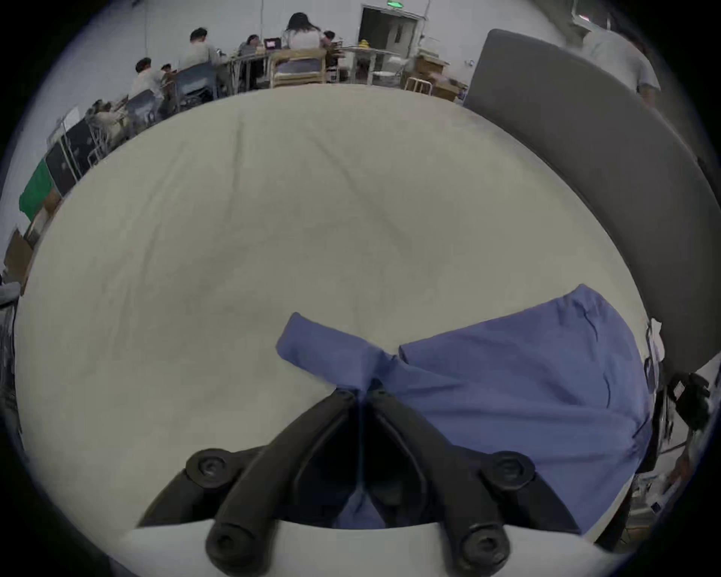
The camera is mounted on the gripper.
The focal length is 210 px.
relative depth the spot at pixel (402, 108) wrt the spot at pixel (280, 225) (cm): 24.9
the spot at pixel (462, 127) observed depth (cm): 42.3
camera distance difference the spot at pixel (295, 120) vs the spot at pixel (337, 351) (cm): 17.4
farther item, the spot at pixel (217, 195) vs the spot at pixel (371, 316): spot at pixel (217, 195)
